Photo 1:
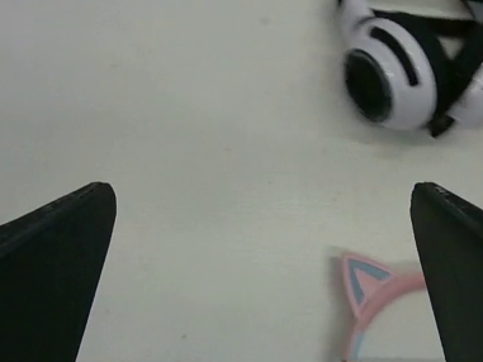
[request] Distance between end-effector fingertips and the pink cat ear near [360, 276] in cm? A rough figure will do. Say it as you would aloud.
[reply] twenty-nine centimetres
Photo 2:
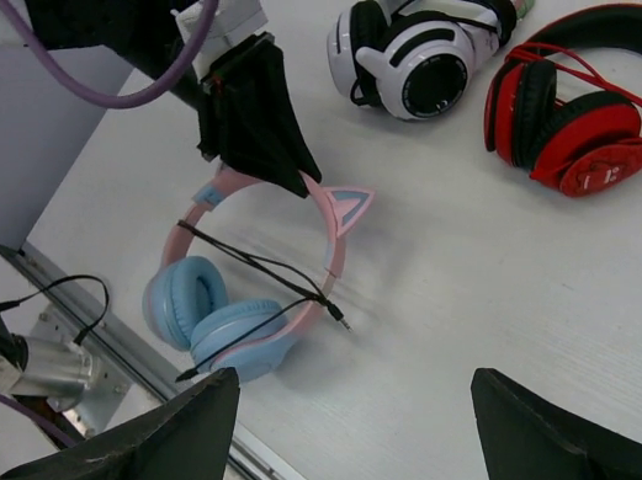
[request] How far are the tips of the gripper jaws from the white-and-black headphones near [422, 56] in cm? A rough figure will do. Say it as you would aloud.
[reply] thirty-seven centimetres
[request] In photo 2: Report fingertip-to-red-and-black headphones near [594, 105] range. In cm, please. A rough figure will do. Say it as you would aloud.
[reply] thirty-two centimetres
